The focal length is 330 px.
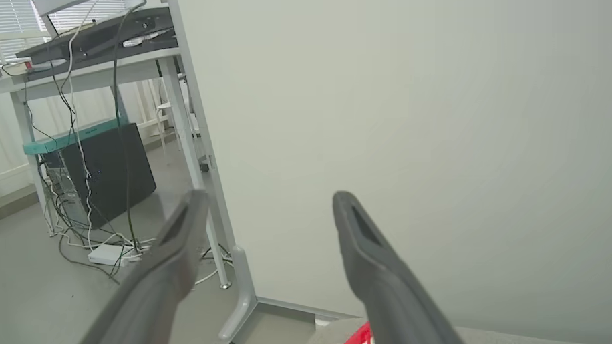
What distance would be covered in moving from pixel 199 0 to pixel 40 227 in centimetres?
209.0

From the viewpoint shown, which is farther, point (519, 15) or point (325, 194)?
point (325, 194)

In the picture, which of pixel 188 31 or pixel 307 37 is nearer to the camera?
pixel 307 37

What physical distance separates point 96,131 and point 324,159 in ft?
5.427

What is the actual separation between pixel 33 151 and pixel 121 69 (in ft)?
3.435

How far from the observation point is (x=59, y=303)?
3.974 ft

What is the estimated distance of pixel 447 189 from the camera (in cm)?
61.8

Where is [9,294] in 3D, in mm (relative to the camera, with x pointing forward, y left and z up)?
(1310, 1327, -552)

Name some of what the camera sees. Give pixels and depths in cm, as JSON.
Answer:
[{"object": "black computer case", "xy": [103, 177], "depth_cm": 182.4}, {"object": "power strip", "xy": [107, 253], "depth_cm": 146.7}]

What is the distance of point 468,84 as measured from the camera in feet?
1.788

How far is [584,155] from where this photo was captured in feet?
1.713

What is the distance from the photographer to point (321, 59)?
614 mm

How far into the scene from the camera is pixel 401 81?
1.899 ft

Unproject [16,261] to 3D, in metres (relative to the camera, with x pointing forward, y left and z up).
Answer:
(1.589, 1.555, -0.483)

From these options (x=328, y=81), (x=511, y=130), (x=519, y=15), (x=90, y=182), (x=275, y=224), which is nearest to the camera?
(x=519, y=15)

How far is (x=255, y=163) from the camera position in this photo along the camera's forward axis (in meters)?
0.757

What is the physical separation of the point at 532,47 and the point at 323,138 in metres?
0.361

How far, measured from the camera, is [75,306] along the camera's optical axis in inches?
46.54
